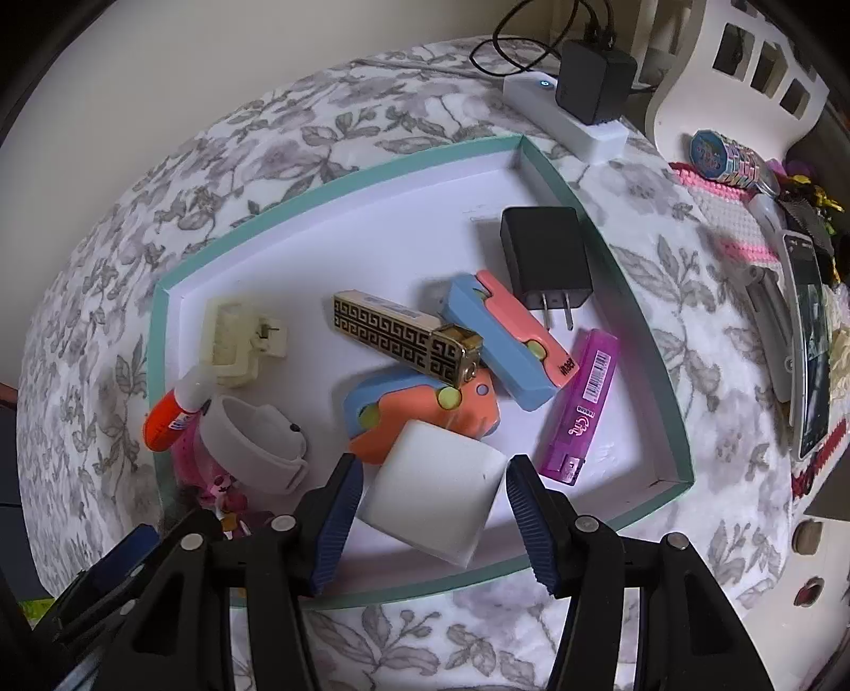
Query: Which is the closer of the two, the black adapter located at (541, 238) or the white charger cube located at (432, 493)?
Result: the white charger cube
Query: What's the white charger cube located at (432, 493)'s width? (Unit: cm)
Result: 4.0 cm
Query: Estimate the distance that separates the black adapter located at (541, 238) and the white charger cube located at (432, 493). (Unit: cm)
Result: 12.8 cm
